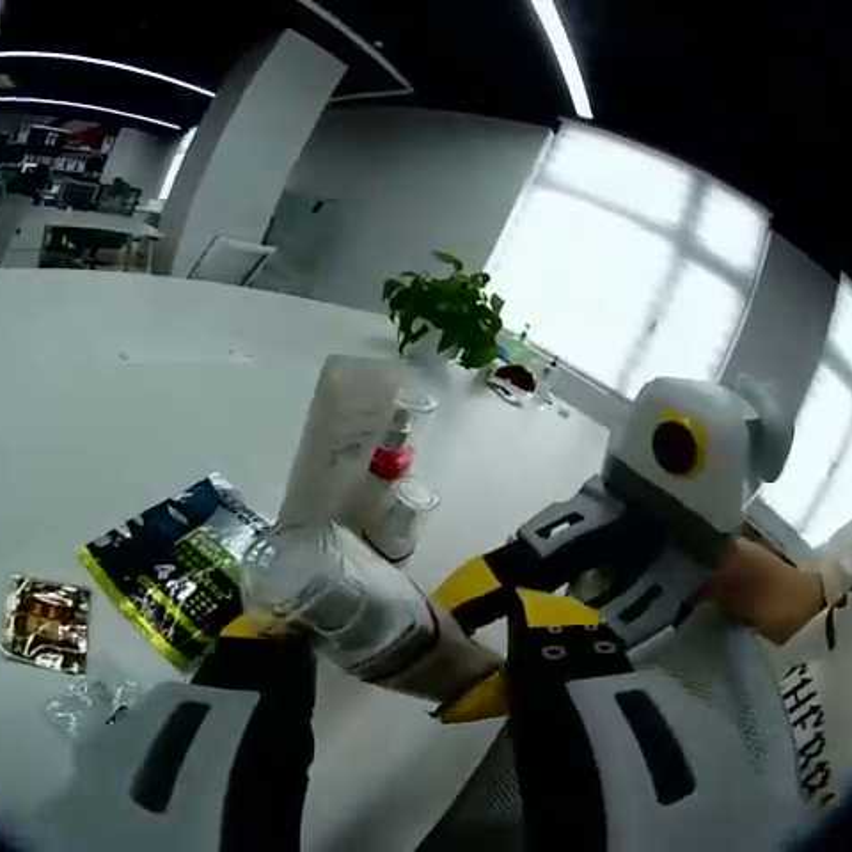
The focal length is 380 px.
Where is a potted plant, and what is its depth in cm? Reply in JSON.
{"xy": [453, 306], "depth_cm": 97.3}
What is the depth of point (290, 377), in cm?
60.1
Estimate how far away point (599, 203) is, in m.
2.032
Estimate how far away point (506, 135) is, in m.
2.200
